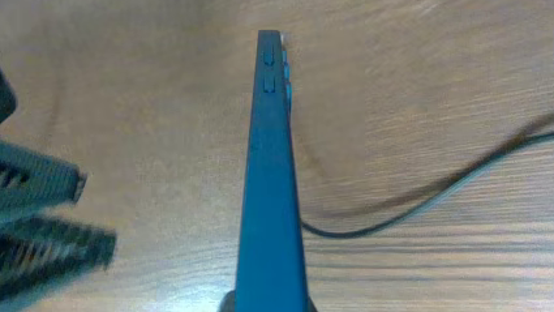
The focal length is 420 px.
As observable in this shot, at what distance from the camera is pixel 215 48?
33.0 centimetres

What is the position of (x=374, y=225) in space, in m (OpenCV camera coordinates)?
(0.067, 0.047, 0.289)

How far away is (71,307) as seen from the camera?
0.46 meters

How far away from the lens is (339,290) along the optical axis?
1.012 feet

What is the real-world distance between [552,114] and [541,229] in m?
0.07

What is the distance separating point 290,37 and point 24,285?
0.22 m

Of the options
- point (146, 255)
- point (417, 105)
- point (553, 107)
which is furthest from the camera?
point (146, 255)

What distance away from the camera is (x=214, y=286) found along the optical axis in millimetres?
362

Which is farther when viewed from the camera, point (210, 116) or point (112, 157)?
point (112, 157)

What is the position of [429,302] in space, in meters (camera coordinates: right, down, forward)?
(0.101, 0.097, 0.279)

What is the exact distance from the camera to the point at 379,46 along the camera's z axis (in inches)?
10.71

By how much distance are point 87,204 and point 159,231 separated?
0.309 feet

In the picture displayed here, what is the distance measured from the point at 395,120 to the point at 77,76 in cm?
30.3

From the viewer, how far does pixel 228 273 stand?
0.35m

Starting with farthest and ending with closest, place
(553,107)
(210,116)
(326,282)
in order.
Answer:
(210,116) → (326,282) → (553,107)

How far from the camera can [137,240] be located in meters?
0.40

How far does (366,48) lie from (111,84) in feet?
0.78

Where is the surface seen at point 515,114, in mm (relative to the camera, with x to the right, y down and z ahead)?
(137, -24, 242)

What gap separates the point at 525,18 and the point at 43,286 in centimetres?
27.5

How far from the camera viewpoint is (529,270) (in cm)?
24.9

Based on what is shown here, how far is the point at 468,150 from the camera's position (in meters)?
0.26

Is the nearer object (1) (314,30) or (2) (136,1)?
(1) (314,30)
